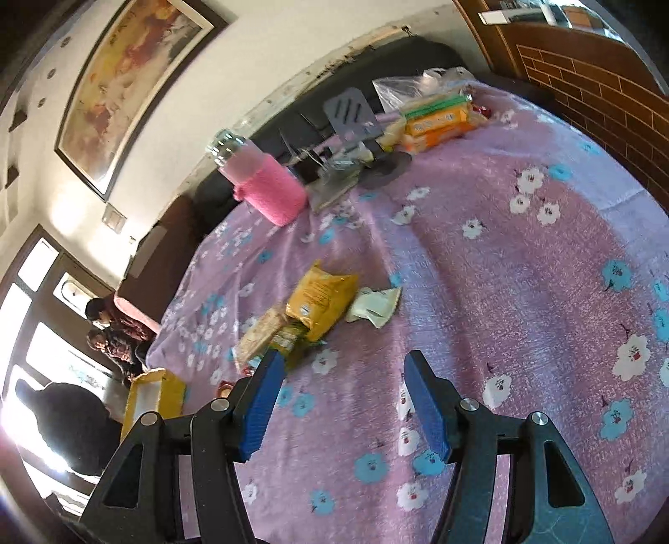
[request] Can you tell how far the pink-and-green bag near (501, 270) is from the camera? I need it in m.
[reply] not in view
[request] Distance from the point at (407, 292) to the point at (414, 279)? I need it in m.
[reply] approx. 0.014 m
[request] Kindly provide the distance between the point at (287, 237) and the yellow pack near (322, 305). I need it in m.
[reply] approx. 0.192 m
